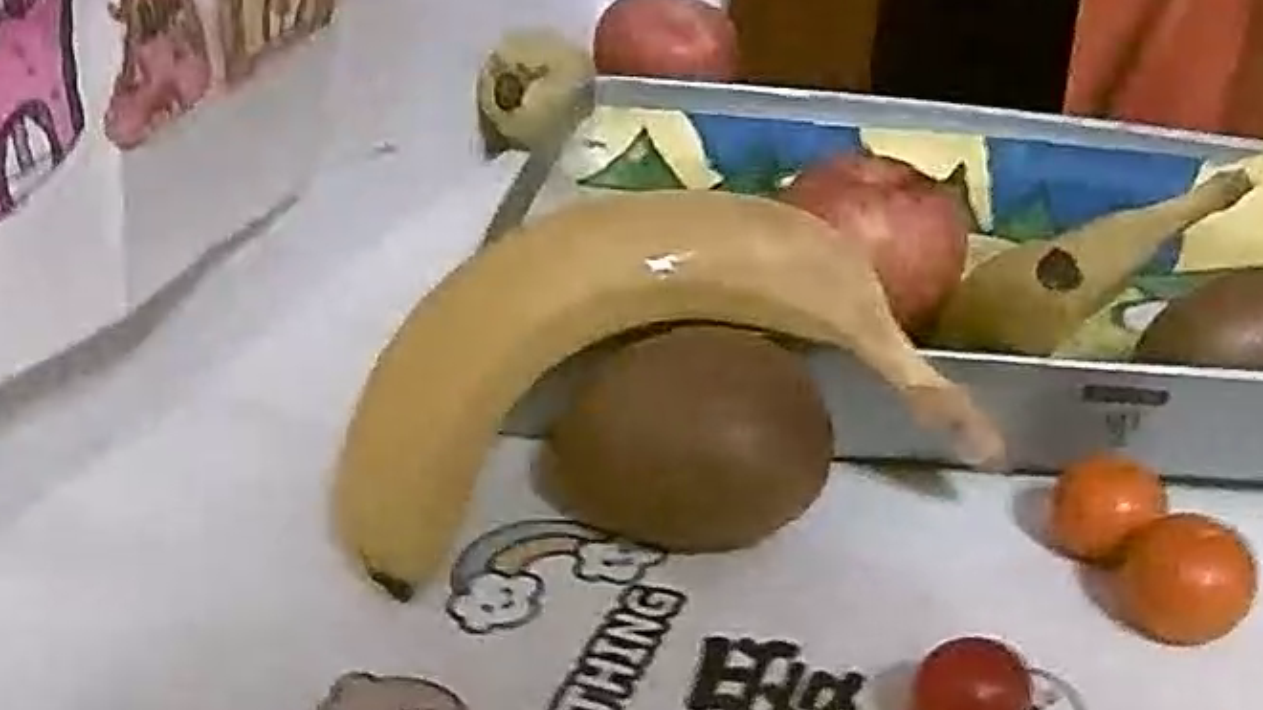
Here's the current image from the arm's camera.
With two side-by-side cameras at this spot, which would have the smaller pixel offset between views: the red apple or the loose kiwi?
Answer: The red apple.
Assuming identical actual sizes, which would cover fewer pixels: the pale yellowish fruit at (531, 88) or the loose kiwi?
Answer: The pale yellowish fruit.
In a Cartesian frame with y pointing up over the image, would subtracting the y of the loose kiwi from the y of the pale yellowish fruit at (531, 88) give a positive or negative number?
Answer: Positive.
